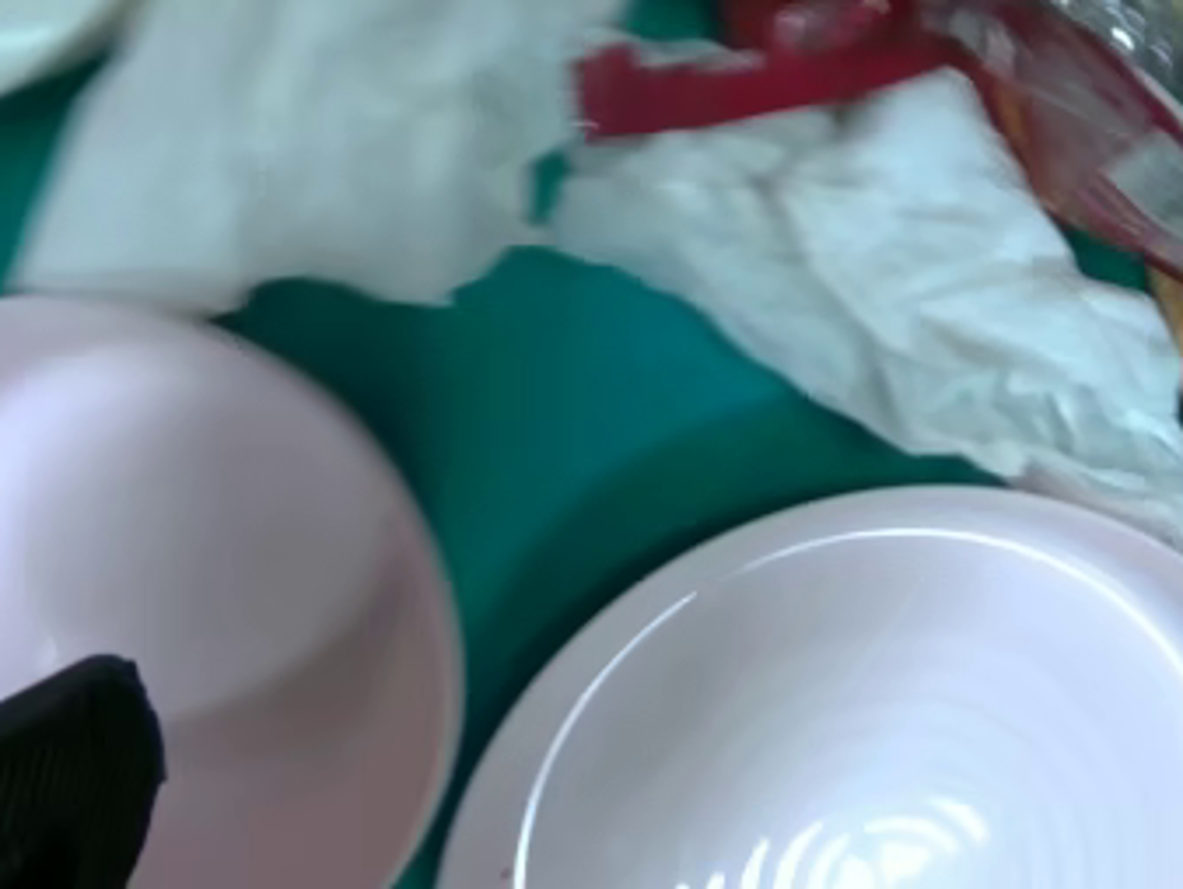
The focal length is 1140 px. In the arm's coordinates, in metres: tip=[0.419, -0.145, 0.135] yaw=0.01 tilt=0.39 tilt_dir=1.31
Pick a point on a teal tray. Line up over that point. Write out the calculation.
Teal tray: pixel (593, 435)
Going straight down, the gripper lands at: (620, 435)
Gap right in the picture ≈ -0.005 m
Gap up in the picture ≈ 0.000 m
Picture right, in the arm's axes = (cos(yaw), sin(yaw)) = (cos(0.01), sin(0.01)) = (1.000, 0.010)
Picture up, in the arm's axes = (-sin(yaw), cos(yaw)) = (-0.010, 1.000)
Move = gap right * picture right + gap up * picture up = -0.005 * (1.000, 0.010) + 0.000 * (-0.010, 1.000) = (-0.005, 0.000) m
New position = tip + move = (0.419, -0.145) + (-0.005, 0.000) = (0.414, -0.145) m
Distance to move = sqrt((-0.005)^2 + 0.000^2) = 0.005 m
Lined up before moving (within 0.02 m)? 0.005 < 0.02, so yes
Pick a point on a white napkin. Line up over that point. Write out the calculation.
White napkin: pixel (327, 106)
Going straight down, the gripper lands at: (620, 435)
Gap right in the picture ≈ -0.049 m
Gap up in the picture ≈ 0.060 m
Picture right, in the arm's axes = (cos(yaw), sin(yaw)) = (cos(0.01), sin(0.01)) = (1.000, 0.010)
Picture up, in the arm's axes = (-sin(yaw), cos(yaw)) = (-0.010, 1.000)
Move = gap right * picture right + gap up * picture up = -0.049 * (1.000, 0.010) + 0.060 * (-0.010, 1.000) = (-0.050, 0.060) m
New position = tip + move = (0.419, -0.145) + (-0.050, 0.060) = (0.369, -0.085) m
Distance to move = sqrt((-0.050)^2 + 0.060^2) = 0.078 m
Lined up before moving (within 0.02 m)? 0.078 >= 0.02, so no
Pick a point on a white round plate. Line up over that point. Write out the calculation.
White round plate: pixel (873, 736)
Going straight down, the gripper lands at: (620, 435)
Gap right in the picture ≈ 0.053 m
Gap up in the picture ≈ -0.064 m
Picture right, in the arm's axes = (cos(yaw), sin(yaw)) = (cos(0.01), sin(0.01)) = (1.000, 0.010)
Picture up, in the arm's axes = (-sin(yaw), cos(yaw)) = (-0.010, 1.000)
Move = gap right * picture right + gap up * picture up = 0.053 * (1.000, 0.010) + (-0.064) * (-0.010, 1.000) = (0.054, -0.063) m
New position = tip + move = (0.419, -0.145) + (0.054, -0.063) = (0.473, -0.208) m
Distance to move = sqrt(0.054^2 + (-0.063)^2) = 0.083 m
Lined up before moving (within 0.02 m)? 0.083 >= 0.02, so no
